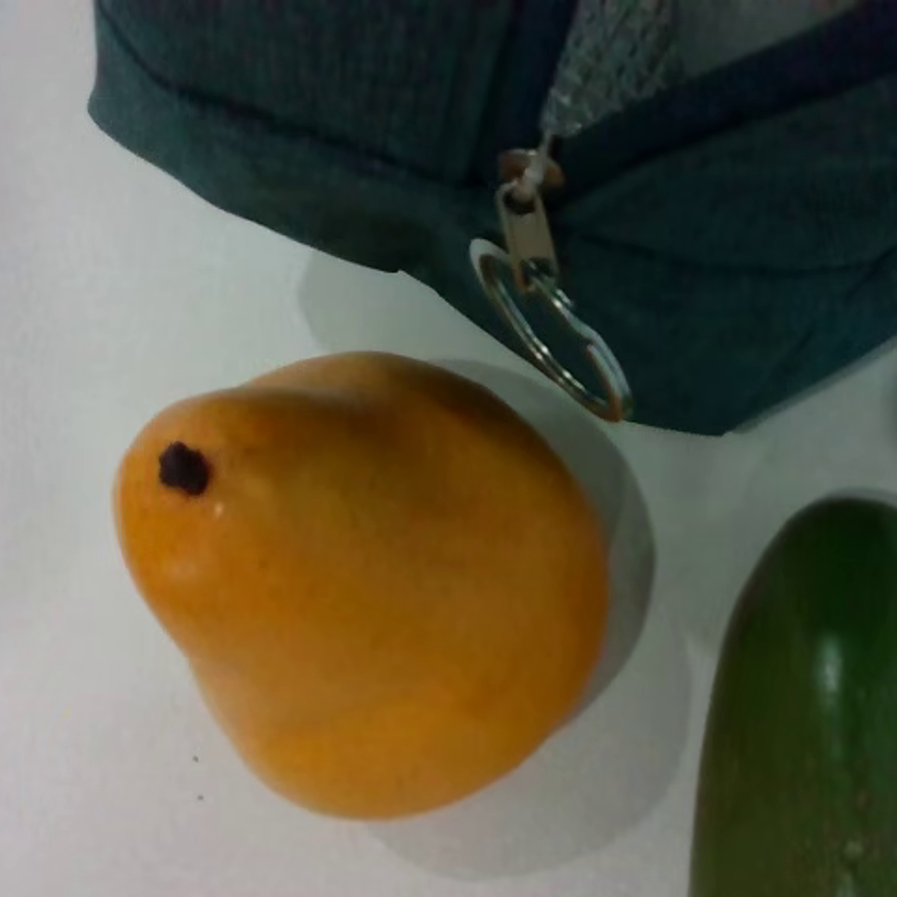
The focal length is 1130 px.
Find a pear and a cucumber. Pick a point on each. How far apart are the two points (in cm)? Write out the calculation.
Pear: at (372, 580), depth: about 15.3 cm
Cucumber: at (847, 712), depth: about 16.6 cm
Gap across the image: about 7.0 cm
Depth gap = 16.6 - 15.3 = 1.3 cm
Total distance = sqrt(gap across the image^2 + depth gap^2) = sqrt(7.0^2 + 1.3^2) = 7.1 cm
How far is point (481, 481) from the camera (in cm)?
17.3
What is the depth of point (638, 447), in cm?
23.1
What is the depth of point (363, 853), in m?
0.220
